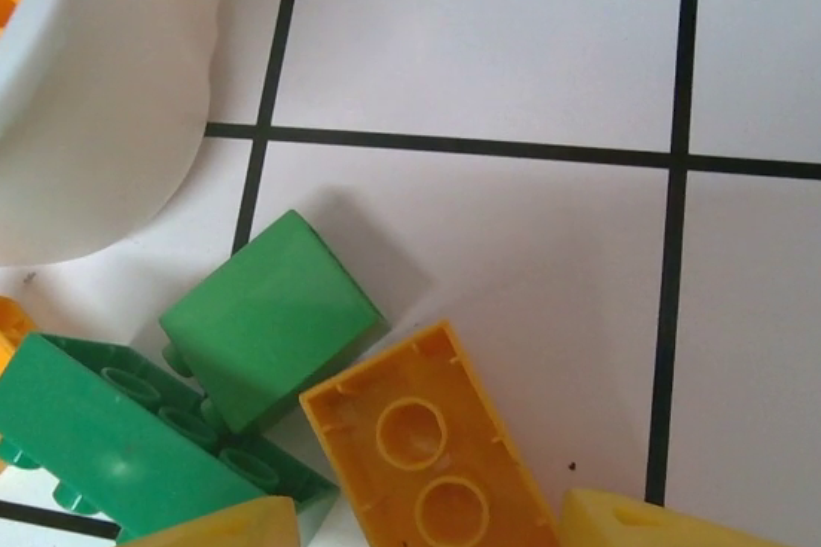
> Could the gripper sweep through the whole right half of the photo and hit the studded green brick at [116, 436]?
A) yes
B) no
B
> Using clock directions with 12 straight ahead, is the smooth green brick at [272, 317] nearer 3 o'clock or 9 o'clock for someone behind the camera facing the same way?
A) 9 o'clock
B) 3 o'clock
A
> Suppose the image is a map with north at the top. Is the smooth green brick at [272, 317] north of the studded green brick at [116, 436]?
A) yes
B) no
A
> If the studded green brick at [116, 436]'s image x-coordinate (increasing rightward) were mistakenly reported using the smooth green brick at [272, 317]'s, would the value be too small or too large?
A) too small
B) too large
B
